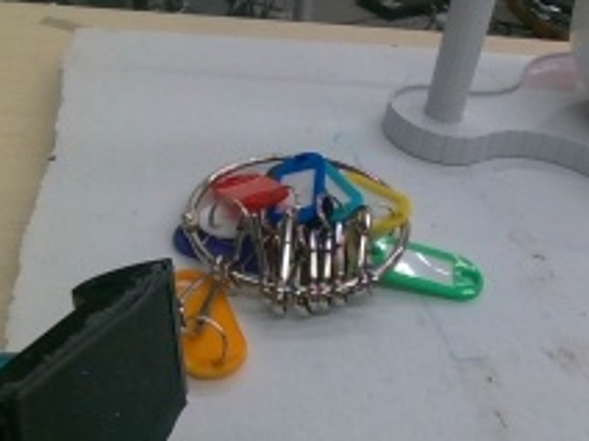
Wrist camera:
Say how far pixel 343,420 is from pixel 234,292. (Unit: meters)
Best guess: 0.063 meters.
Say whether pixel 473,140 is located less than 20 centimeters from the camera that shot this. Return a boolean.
False
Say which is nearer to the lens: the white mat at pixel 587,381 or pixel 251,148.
The white mat at pixel 587,381 is the nearer one.
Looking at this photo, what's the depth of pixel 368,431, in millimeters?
The camera is 179 millimeters from pixel 368,431.
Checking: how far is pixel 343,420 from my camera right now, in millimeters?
181 millimeters from the camera.
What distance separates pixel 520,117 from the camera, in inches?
Pixel 520,117 sits about 12.4 inches away.
